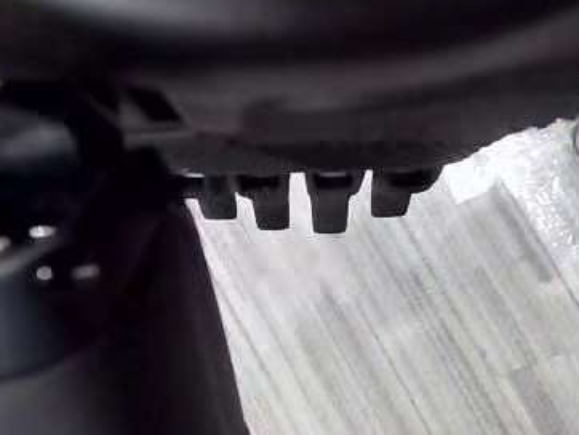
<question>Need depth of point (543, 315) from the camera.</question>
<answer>Depth: 639 mm.</answer>
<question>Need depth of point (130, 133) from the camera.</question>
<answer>Depth: 55 mm.</answer>
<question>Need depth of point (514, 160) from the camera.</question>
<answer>Depth: 631 mm.</answer>
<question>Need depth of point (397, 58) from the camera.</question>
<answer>Depth: 47 mm.</answer>
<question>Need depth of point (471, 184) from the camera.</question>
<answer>Depth: 654 mm.</answer>
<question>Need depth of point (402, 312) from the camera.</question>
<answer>Depth: 713 mm.</answer>
